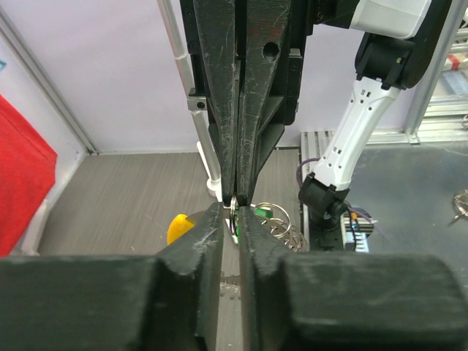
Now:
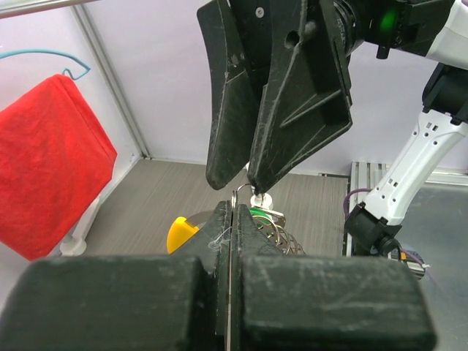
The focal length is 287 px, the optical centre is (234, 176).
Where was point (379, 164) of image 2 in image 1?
[326, 132]
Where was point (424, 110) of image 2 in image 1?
[357, 78]
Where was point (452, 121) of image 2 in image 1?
[382, 87]
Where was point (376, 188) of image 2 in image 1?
[323, 157]
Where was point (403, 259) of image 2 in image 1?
[354, 218]
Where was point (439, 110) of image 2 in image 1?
[371, 77]
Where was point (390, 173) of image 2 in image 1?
[333, 142]
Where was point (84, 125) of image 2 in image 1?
[11, 128]
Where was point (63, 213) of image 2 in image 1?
[4, 227]
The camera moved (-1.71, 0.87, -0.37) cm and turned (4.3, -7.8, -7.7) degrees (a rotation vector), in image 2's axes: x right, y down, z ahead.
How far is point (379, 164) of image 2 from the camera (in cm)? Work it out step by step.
Match in image 1: (326, 132)
Lens distortion: small
Corrected for the turn = (326, 132) rotated by (-4.3, 7.8, 7.7) degrees = (374, 168)
Parallax in x = 374 - 379 = -5 px, too small to triangulate
Depth ≈ 78.8 cm
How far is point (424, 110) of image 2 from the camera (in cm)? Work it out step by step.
Match in image 1: (357, 78)
Lens distortion: small
Corrected for the turn = (357, 78) rotated by (-4.3, 7.8, 7.7) degrees = (415, 116)
Parallax in x = 415 - 424 = -9 px, too small to triangulate
Depth ≈ 44.4 cm
